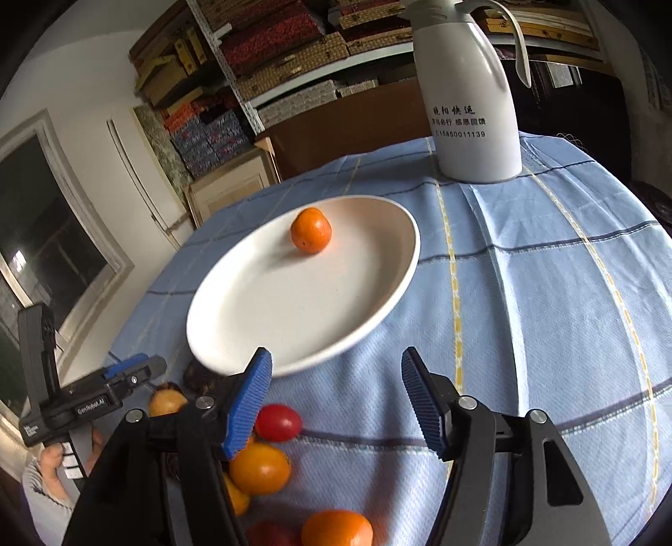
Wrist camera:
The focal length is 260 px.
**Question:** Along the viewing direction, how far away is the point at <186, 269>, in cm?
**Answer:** 46.6 centimeters

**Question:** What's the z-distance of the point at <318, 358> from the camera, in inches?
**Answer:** 6.1 inches

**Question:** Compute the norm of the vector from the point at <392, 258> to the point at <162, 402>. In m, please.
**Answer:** 0.254 meters

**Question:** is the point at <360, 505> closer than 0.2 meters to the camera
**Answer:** yes

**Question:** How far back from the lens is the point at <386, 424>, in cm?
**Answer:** 14.4 centimeters

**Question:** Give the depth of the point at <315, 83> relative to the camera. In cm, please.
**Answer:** 94.0 centimeters

